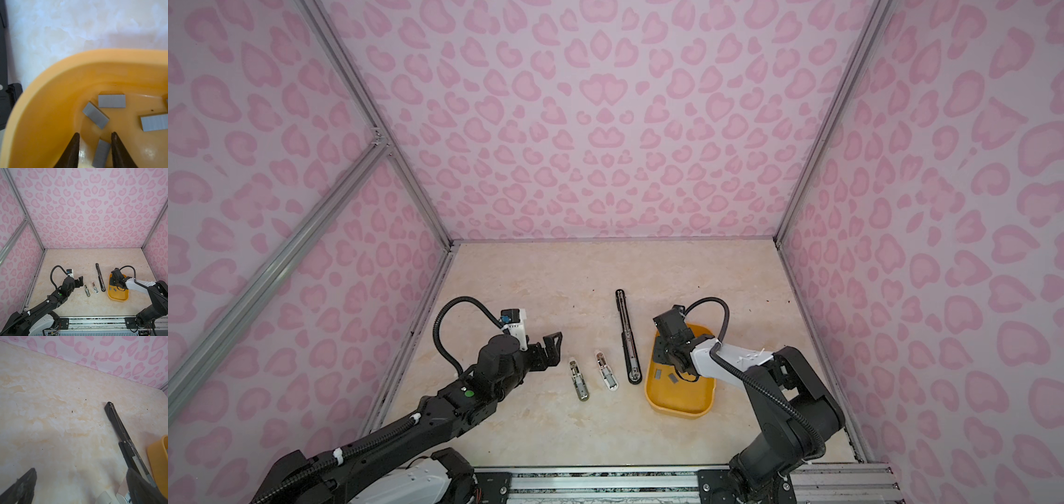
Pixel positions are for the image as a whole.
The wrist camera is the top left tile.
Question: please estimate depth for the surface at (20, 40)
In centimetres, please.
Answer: about 13.5 centimetres

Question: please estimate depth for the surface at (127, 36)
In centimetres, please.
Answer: about 9.8 centimetres

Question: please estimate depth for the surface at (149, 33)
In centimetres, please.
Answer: about 9.2 centimetres

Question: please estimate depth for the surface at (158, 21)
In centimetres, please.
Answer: about 9.0 centimetres

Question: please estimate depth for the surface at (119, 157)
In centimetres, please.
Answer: about 6.1 centimetres

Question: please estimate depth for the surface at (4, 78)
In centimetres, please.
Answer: about 11.8 centimetres

